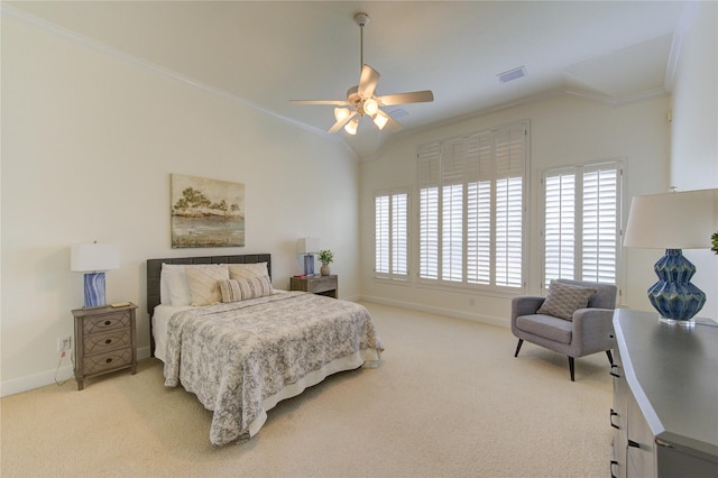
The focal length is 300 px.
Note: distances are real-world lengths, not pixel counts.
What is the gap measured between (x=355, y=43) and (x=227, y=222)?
9.02 ft

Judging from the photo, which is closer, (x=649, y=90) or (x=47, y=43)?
(x=47, y=43)

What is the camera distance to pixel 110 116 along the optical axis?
125 inches

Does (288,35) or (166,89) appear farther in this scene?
(166,89)

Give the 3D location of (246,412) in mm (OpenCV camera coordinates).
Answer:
(-772, 1186, 2037)

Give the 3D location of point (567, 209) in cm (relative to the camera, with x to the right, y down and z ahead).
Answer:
(278, -40, 397)

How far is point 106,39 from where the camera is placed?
3.00 meters

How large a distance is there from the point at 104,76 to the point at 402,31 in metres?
3.12

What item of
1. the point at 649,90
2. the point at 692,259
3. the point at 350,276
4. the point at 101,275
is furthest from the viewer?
the point at 350,276

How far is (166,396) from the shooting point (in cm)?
262

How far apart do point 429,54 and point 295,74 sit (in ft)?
5.14

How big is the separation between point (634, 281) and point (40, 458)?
565 cm

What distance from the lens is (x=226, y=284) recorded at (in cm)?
338

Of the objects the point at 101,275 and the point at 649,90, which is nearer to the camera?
the point at 101,275

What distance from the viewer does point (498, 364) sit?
3258 mm

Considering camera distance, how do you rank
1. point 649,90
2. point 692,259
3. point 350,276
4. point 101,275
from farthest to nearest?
point 350,276
point 649,90
point 101,275
point 692,259

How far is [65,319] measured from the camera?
2.93 m

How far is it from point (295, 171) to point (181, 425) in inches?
152

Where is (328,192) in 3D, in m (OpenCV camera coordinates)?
(-0.59, -0.89, 5.71)

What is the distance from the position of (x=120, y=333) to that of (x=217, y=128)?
272cm

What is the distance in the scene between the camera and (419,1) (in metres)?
2.47

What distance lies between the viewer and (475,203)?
4.77m

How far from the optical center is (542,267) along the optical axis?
4.16 meters
